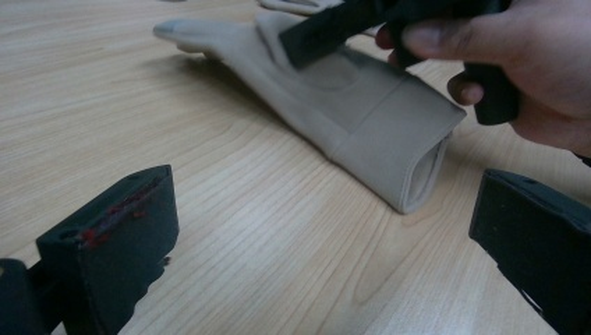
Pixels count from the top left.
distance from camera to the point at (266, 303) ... 5.0 inches
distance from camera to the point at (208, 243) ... 5.6 inches
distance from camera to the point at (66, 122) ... 7.4 inches
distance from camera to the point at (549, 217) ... 2.6 inches
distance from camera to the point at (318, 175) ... 7.5 inches
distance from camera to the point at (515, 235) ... 3.0 inches
